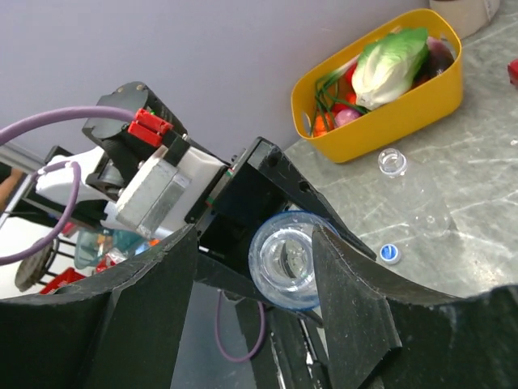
If something is placed just right of the white cap at (x=389, y=253) in the picture, is it on the side of the white cap at (x=389, y=253) that faces the bottle at (x=281, y=249)?
No.
If the white cap at (x=389, y=253) were pushed toward the right edge of the photo, would it get horizontally farther from the bottle at (x=281, y=249)?
Yes.
Cutting a taut straight cable from the camera to each object, which object, the bottle at (x=281, y=249) or the white cap at (x=389, y=253), gets the shorter cable?
The bottle.
